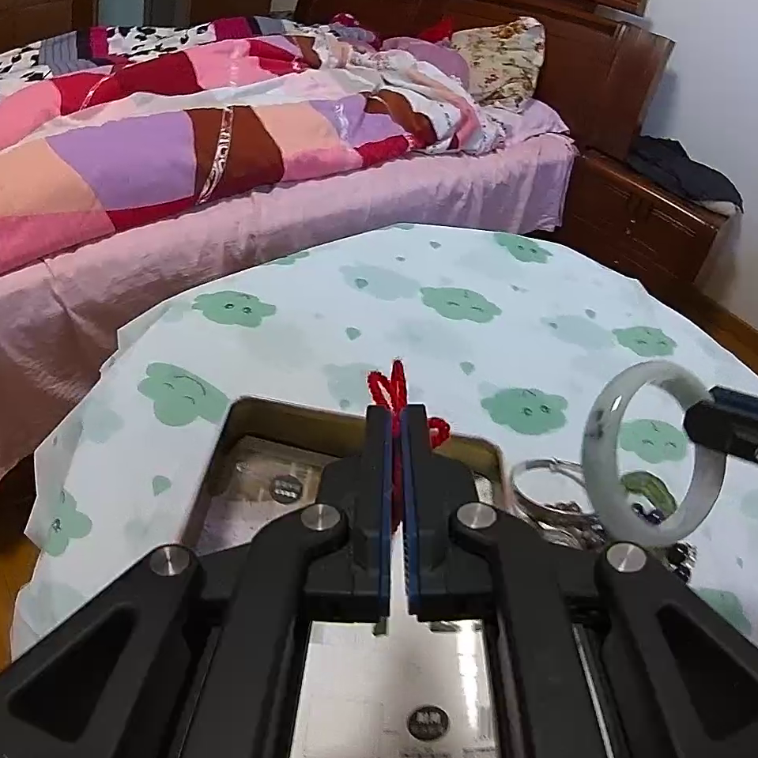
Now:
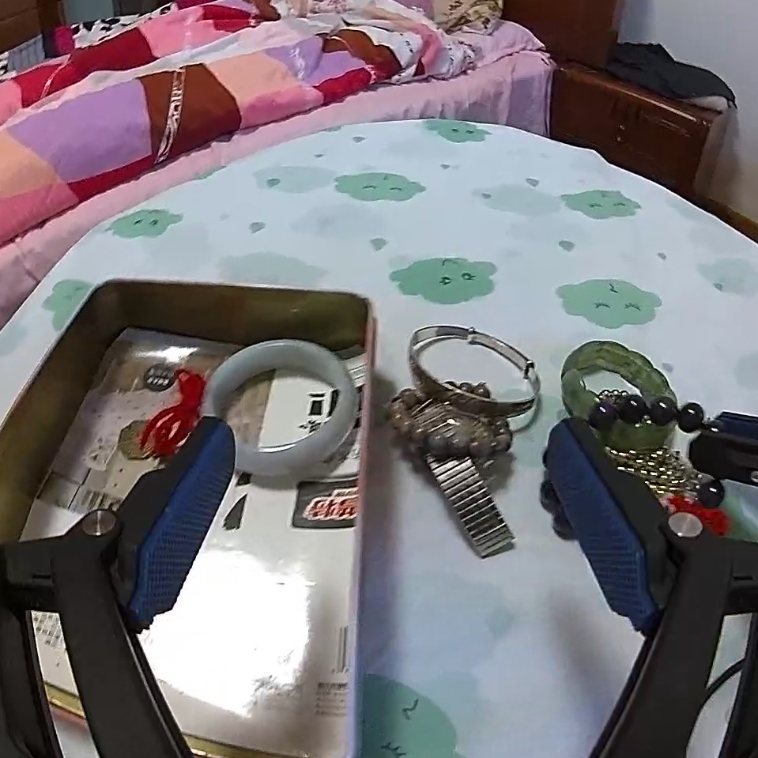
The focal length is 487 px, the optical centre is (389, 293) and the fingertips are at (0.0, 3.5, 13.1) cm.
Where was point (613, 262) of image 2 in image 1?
[656, 402]
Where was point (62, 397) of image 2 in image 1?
[200, 511]
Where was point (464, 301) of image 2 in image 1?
[543, 433]
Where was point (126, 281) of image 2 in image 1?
[263, 398]
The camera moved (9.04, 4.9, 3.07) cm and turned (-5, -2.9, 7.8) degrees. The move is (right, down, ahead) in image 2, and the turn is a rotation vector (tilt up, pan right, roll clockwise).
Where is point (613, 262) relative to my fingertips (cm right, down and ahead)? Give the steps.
In image 1: (656, 402)
Lens distortion: too large to triangulate
Estimated depth: about 31.9 cm
Right of the camera: about 15.9 cm
Down from the camera: about -2.2 cm
Offset = (right, down, depth) - fingertips = (15.9, -2.2, 31.9) - (0.0, 3.5, 13.1) = (15.9, -5.7, 18.8) cm
Would the fingertips close on that exact spot? no
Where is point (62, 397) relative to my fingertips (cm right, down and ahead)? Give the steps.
In image 1: (200, 511)
Lens distortion: too large to triangulate
Estimated depth: about 19.3 cm
Right of the camera: about -15.8 cm
Down from the camera: about 5.1 cm
Offset = (right, down, depth) - fingertips = (-15.8, 5.1, 19.3) - (0.0, 3.5, 13.1) = (-15.8, 1.6, 6.2) cm
Would the fingertips close on that exact spot? no
